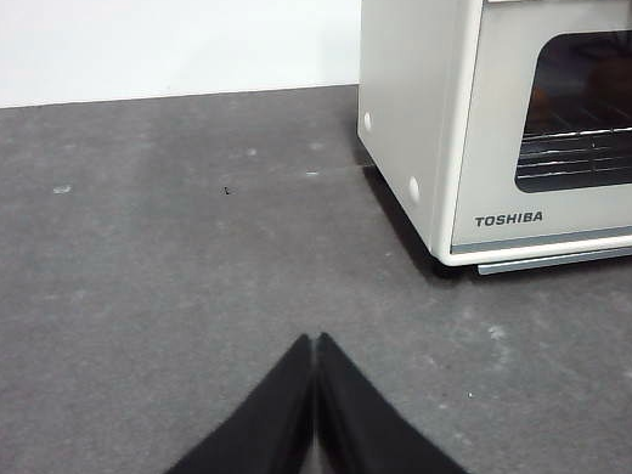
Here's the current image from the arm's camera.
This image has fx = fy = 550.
the oven at (422, 69) z distance from camera: 31.3 cm
the surface at (80, 185) distance from lens: 49.1 cm
the surface at (135, 259) camera distance: 39.0 cm
the surface at (491, 276) depth estimate: 36.7 cm
depth of the surface at (473, 209): 31.6 cm
measured depth of the surface at (353, 412): 8.7 cm
sensor-to-surface at (135, 282) distance: 36.6 cm
the surface at (368, 212) camera range: 44.2 cm
